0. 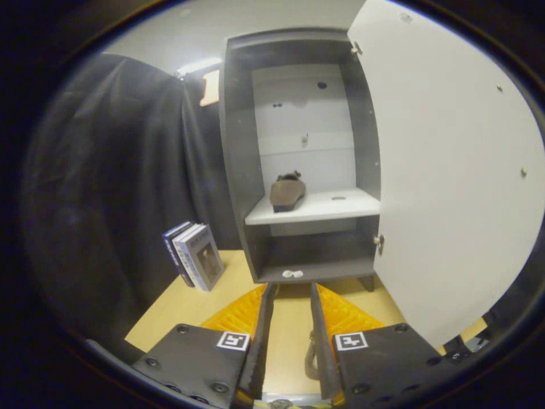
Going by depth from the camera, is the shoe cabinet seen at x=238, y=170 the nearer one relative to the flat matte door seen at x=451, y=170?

no

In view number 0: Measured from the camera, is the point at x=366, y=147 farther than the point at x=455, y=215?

yes

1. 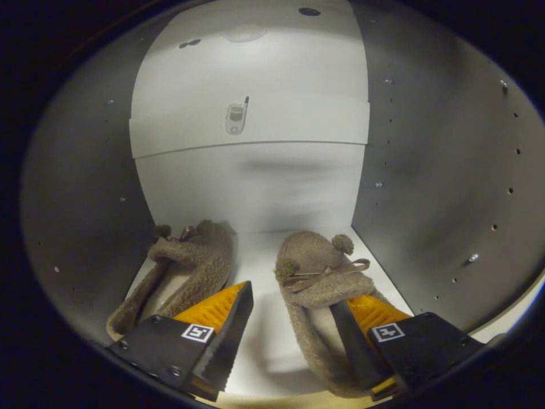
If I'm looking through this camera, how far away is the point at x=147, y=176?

23.9 cm

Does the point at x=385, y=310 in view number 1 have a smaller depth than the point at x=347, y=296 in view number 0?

yes

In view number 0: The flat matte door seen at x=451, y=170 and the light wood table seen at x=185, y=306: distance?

79.0 cm

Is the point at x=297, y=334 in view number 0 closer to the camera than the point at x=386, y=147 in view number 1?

no

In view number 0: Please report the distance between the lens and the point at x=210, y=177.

82.9 cm

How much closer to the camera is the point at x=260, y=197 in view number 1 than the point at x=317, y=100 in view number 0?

29.5 cm

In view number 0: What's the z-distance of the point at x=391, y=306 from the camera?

38.7 cm

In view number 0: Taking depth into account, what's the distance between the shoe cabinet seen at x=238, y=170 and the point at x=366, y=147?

35.8 cm

